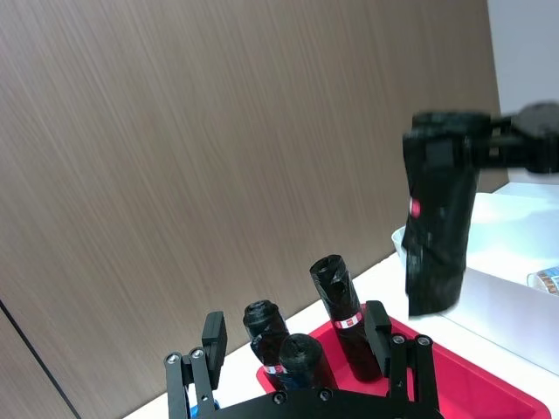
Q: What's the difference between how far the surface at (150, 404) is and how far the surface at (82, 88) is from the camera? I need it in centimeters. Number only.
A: 8.4
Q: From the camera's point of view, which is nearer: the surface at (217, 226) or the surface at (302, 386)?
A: surface at (302, 386)
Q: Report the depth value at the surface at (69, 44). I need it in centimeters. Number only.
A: 42.9
